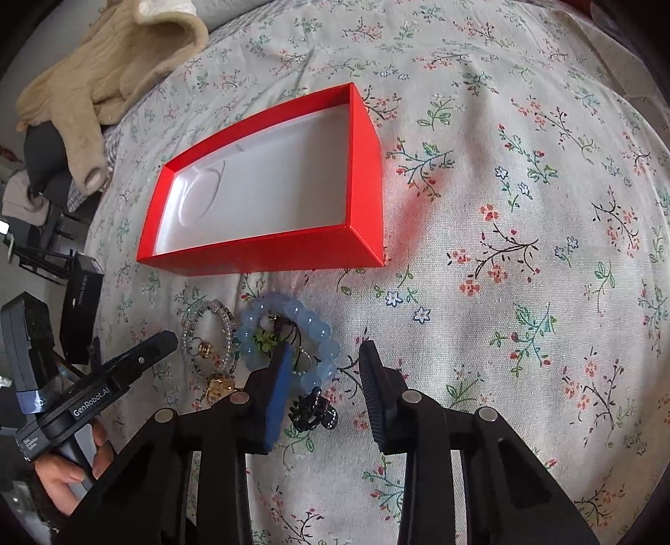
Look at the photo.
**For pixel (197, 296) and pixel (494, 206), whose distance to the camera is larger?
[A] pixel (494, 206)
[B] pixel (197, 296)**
[B]

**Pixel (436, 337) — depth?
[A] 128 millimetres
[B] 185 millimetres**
[A]

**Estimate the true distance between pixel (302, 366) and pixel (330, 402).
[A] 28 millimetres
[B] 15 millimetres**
[A]

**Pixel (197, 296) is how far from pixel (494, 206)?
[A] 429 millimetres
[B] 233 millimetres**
[B]

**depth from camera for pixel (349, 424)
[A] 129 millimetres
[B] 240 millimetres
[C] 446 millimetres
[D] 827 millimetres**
[A]

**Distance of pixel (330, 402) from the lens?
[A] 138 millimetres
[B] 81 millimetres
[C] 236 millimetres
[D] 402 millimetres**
[A]

